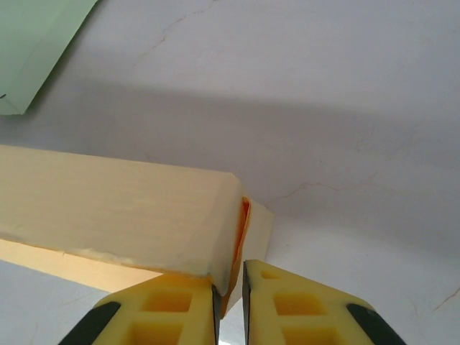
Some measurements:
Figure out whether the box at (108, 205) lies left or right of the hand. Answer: Left
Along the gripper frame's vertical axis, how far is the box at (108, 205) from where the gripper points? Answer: Up by 0.021 meters
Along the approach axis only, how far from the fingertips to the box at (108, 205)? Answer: 0.009 meters
